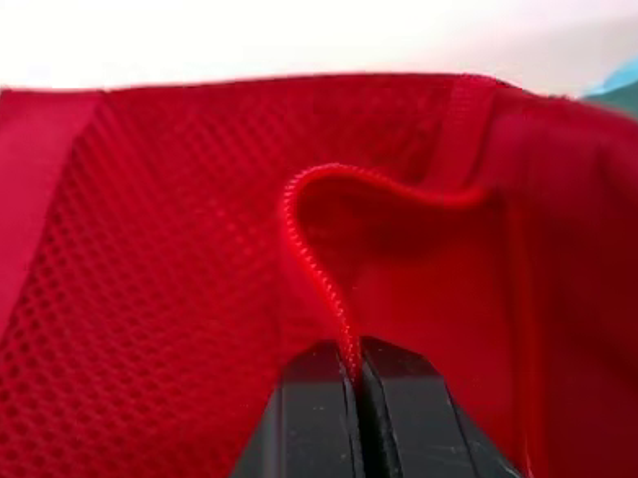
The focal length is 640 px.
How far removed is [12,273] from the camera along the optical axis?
0.12 m

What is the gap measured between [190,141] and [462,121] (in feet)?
0.18

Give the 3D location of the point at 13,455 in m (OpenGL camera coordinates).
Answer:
(-0.052, -0.037, -0.103)

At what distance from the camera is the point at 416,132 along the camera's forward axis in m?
0.12

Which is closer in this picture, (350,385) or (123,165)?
(350,385)

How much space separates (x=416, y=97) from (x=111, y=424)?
0.08m

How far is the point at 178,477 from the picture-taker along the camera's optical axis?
0.10 meters

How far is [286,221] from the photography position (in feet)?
0.36

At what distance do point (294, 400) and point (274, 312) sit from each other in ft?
0.14

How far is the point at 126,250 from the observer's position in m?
0.12

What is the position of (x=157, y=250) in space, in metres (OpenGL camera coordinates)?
(-0.032, -0.002, -0.125)

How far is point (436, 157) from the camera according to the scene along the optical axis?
0.396 feet

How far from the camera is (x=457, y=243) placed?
0.12 meters

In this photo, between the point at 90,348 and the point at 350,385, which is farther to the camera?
the point at 90,348

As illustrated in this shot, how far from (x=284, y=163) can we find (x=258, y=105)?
0.01 metres

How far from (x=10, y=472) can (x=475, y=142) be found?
0.323 feet

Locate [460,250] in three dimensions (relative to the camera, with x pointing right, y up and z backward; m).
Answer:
(0.026, -0.002, -0.118)

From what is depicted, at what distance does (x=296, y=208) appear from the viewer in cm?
11.2

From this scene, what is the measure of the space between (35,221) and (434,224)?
0.08 metres

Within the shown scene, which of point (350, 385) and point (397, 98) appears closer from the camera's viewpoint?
point (350, 385)

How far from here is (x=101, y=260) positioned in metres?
0.12
